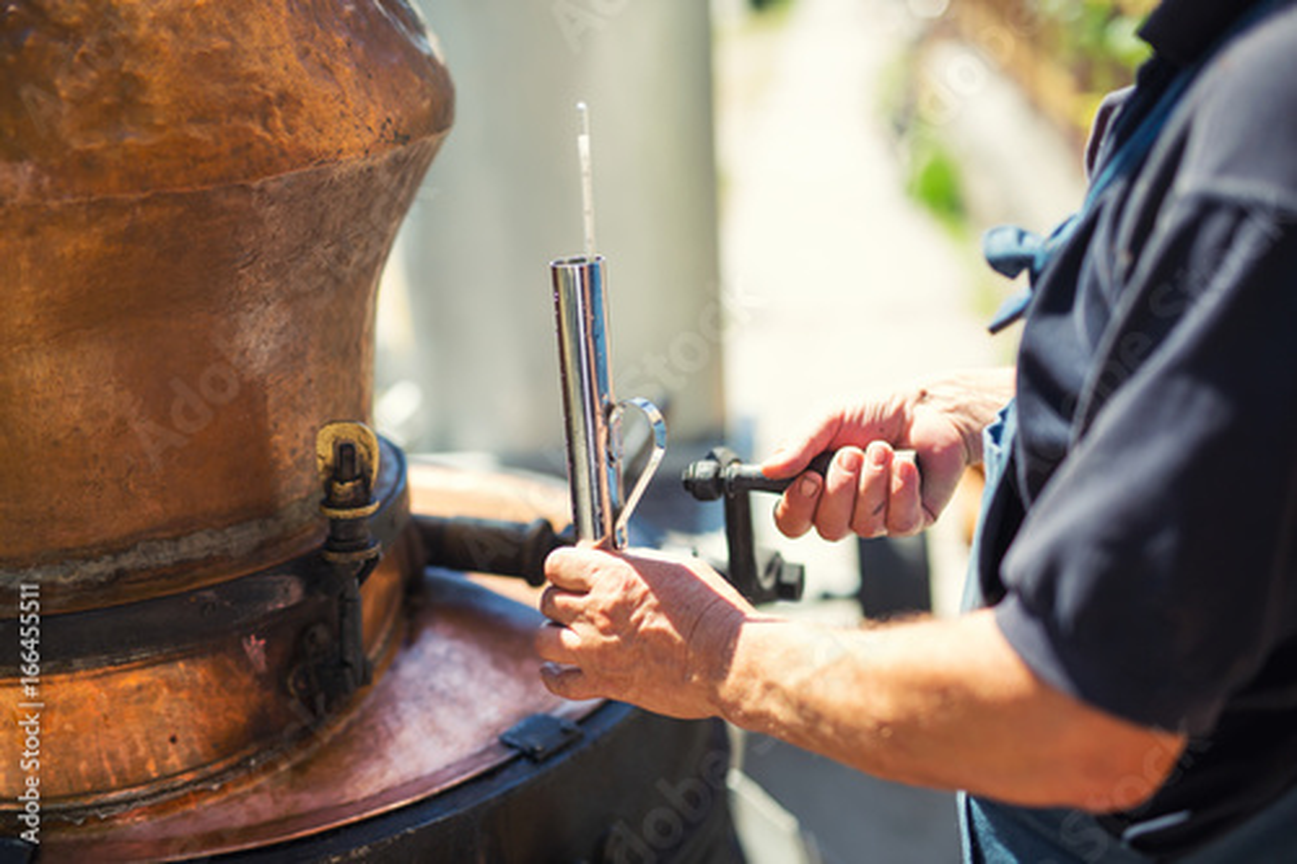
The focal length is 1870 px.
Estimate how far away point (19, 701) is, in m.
1.056
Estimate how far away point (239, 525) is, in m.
1.108
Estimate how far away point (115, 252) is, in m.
0.987
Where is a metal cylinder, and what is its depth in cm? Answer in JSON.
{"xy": [587, 395], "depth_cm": 105.4}
